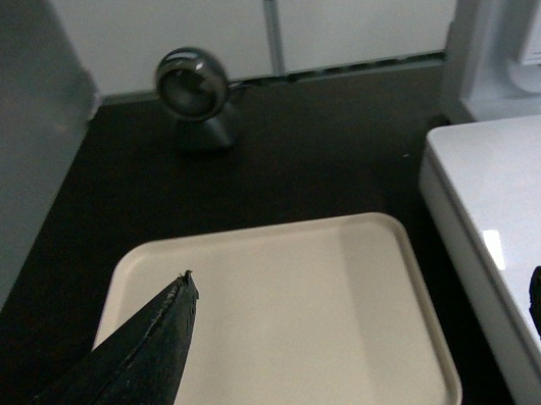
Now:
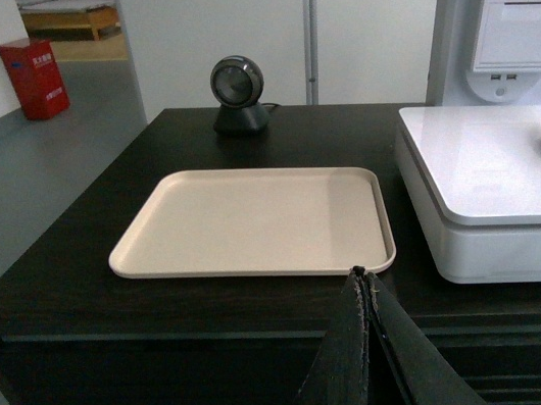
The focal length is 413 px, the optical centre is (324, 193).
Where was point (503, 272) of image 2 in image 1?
out of view
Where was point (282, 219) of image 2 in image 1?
[293, 324]
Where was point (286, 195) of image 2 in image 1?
[289, 271]
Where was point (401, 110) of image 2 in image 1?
[430, 133]
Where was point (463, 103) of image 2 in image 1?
[498, 96]
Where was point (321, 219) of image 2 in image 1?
[345, 319]
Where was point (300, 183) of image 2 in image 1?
[304, 244]
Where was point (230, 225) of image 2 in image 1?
[225, 345]
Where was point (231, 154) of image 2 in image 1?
[201, 192]
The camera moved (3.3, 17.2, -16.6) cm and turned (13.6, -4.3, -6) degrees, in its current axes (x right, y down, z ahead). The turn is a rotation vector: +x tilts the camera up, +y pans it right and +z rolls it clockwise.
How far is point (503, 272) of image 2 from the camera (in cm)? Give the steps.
Same point in image 1: out of view, so can't triangulate
Depth ~ 37.3 cm
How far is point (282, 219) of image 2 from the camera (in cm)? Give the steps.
Same point in image 1: (293, 324)
Lens distortion: small
Corrected for the turn = (293, 324) rotated by (-13.6, 4.3, 6) degrees = (302, 439)
Parallax in y = 439 - 219 = 220 px
Pixels from centre = 439 - 193 = 246 px
Depth = (focal length * move down - pixels from centre * move ahead) / parallax = (413 * 17.2 - 246 * (-16.6)) / 220 = (7103.6 - (-4083.6)) / 220 = 11187.2 / 220 = 50.9 cm
